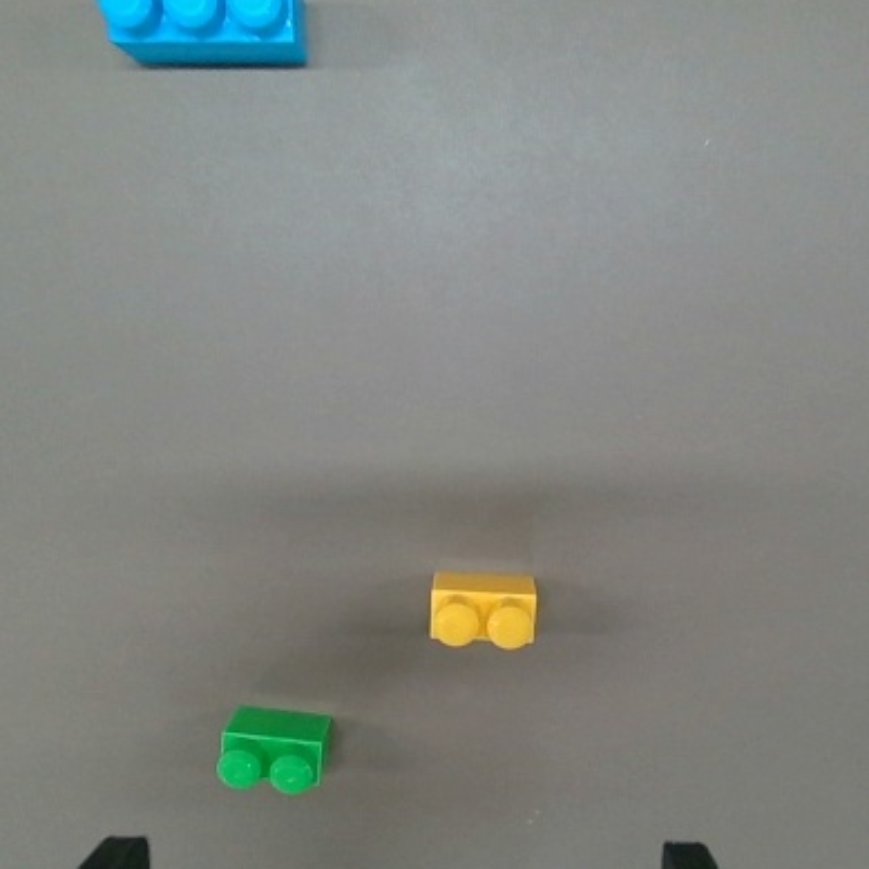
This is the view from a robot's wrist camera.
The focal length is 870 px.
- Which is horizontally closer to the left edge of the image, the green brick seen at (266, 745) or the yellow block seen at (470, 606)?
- The green brick
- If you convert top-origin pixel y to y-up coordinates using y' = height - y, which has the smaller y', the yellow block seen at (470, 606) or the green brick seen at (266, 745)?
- The green brick
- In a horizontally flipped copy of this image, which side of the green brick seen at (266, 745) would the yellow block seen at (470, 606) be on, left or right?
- Left
